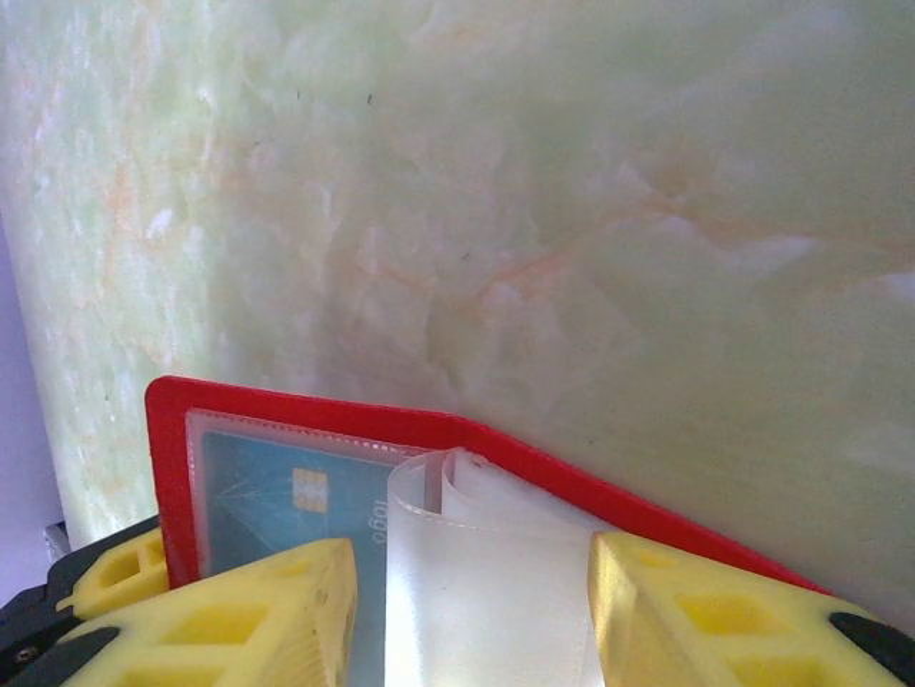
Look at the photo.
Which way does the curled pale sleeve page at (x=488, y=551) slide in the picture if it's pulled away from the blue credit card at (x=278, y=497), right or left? right
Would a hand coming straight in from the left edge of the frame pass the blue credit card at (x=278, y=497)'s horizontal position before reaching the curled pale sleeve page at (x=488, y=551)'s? yes
